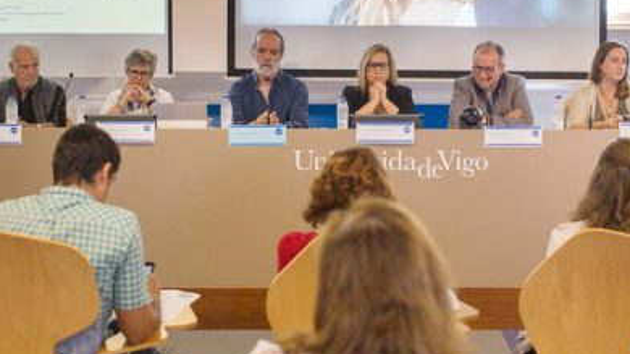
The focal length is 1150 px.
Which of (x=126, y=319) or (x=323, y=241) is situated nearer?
(x=323, y=241)

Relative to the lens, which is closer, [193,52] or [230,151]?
[230,151]

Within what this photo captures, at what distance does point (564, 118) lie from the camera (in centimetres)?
591

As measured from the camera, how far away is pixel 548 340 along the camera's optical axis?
2.88 meters

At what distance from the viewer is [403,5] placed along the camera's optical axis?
7156mm

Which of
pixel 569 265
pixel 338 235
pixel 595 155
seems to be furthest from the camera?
pixel 595 155

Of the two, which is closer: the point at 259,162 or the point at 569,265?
the point at 569,265

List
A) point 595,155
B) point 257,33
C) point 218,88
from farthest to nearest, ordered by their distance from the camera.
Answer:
point 218,88 > point 257,33 > point 595,155

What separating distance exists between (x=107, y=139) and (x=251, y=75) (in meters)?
2.96

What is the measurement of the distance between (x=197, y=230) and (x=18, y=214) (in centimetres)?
236

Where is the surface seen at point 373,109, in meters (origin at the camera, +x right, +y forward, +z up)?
(0.31, 5.96, 0.35)

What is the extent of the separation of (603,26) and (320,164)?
8.26ft

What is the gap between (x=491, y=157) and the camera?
17.8ft

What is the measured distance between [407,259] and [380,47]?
15.2 ft

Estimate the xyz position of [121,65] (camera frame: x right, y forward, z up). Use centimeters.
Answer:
(-118, 718, 69)

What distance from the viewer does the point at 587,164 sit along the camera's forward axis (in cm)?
538

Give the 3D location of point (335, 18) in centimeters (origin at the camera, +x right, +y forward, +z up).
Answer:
(13, 720, 99)

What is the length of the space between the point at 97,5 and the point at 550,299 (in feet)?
16.0

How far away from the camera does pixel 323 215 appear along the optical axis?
3.32 m

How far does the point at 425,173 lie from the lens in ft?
17.8

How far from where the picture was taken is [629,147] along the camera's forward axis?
3140mm

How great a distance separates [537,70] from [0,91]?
318 centimetres

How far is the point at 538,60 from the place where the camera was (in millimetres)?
7120
